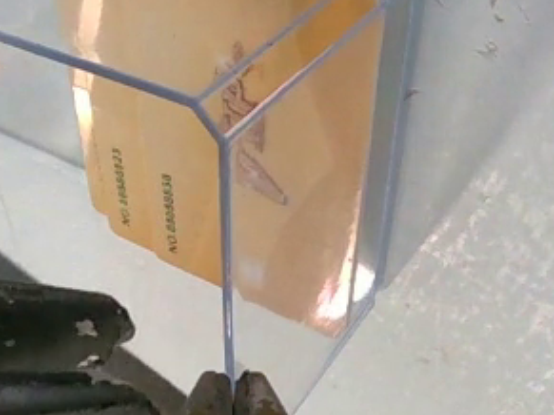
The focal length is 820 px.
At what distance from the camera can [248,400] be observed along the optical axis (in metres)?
0.122

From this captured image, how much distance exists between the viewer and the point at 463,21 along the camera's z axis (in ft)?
0.494

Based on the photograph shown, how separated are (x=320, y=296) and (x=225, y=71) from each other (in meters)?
0.062

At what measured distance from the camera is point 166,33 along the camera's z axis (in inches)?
6.94

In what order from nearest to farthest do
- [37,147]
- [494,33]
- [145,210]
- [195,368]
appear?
[494,33], [145,210], [37,147], [195,368]

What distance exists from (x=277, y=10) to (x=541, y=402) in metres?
0.108

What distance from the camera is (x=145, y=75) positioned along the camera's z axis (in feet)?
0.610

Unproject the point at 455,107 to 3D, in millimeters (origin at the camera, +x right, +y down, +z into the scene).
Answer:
(34, -19, 161)

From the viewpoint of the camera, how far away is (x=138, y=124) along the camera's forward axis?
0.624ft

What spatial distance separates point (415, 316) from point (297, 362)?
4.1 centimetres

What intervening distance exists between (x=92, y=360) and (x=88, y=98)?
0.279 ft

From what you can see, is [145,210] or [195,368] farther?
[195,368]

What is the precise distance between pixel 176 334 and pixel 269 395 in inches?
5.69

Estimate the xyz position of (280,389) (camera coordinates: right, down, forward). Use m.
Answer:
(0.001, 0.053, 0.236)

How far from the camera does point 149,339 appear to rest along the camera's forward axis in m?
0.279

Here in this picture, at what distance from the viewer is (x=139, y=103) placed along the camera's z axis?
0.186 meters

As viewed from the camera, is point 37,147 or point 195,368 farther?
point 195,368

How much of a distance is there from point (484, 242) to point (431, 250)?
0.044 ft

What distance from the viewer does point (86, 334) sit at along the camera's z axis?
0.129m

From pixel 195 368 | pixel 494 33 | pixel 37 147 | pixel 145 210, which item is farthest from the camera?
pixel 195 368

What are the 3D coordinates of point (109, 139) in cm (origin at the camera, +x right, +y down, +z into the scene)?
(-4.1, -1.6, 20.0)

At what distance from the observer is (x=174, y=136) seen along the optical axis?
18.4 centimetres
